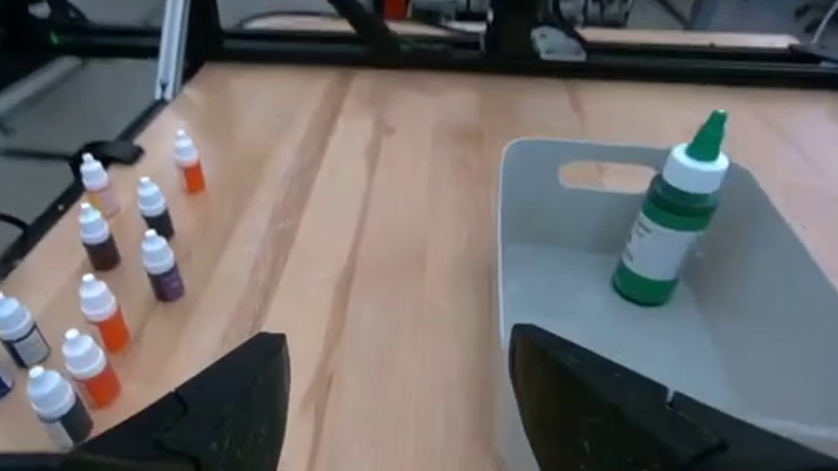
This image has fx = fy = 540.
What is the lateral distance, with direction, from the gripper tips to the green-capped bottle?
Right 16.2cm.
Looking down the gripper's axis, how far ahead of the tips is the grey tray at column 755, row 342?
14.3cm.
how far in front of the tool tip is the green-capped bottle, along the approach
17.9cm.
I need to line up with the grey tray. How far sideways?
Right 19.6cm.
